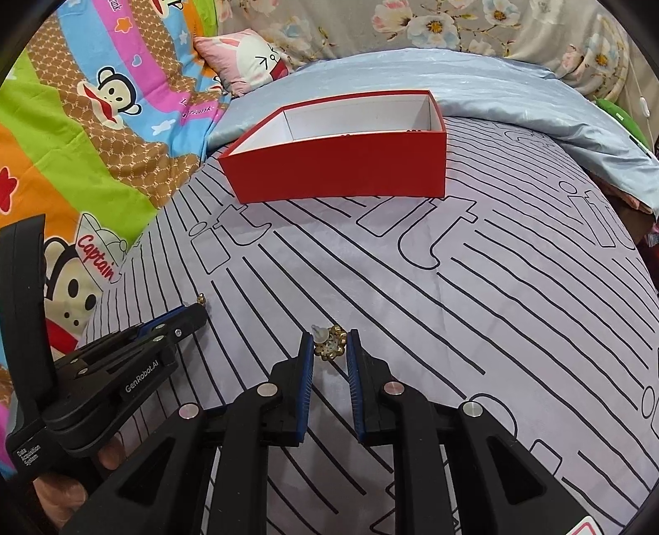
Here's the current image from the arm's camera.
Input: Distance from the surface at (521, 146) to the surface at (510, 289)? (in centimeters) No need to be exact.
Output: 26 cm
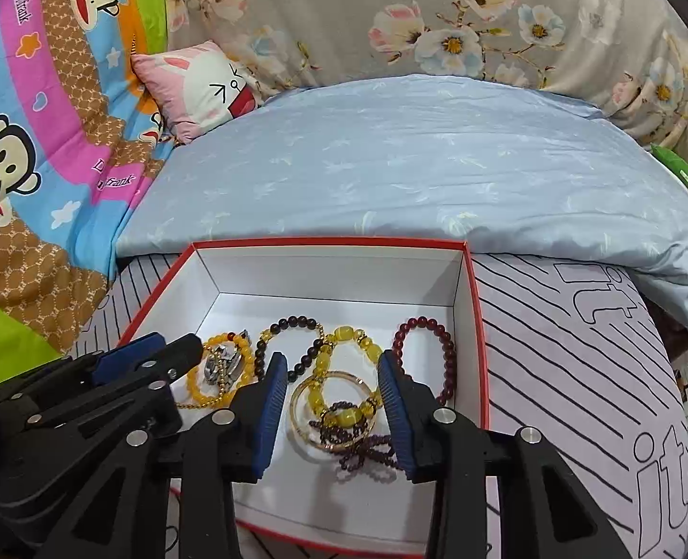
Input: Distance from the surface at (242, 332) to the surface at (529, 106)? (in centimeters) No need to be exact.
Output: 89 cm
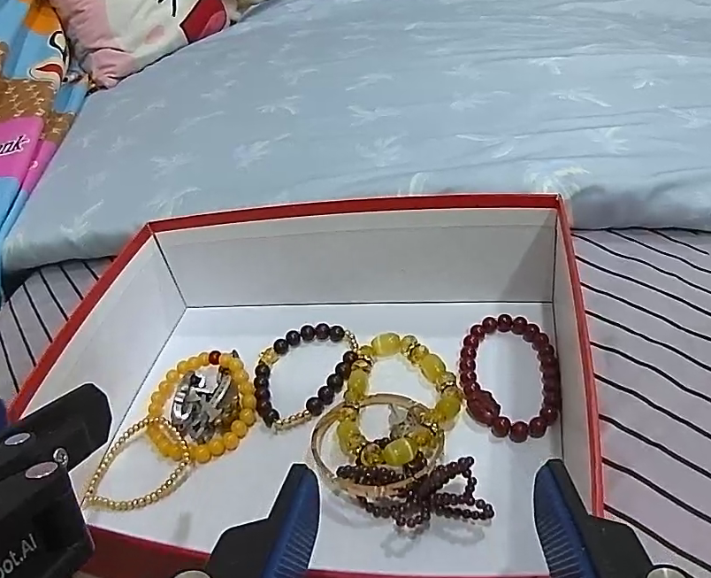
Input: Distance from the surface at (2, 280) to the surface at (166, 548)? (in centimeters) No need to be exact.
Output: 40 cm
